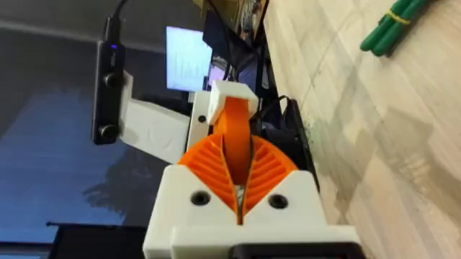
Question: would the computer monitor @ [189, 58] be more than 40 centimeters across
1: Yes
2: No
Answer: 2

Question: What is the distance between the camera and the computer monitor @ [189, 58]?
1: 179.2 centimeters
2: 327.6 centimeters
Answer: 1

